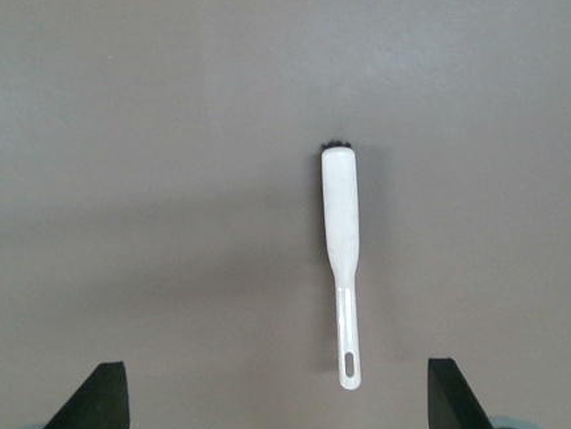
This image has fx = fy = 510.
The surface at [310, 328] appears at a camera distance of sixty-seven centimetres.
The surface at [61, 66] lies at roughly sixty-one centimetres from the camera.
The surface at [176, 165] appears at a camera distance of sixty-three centimetres.
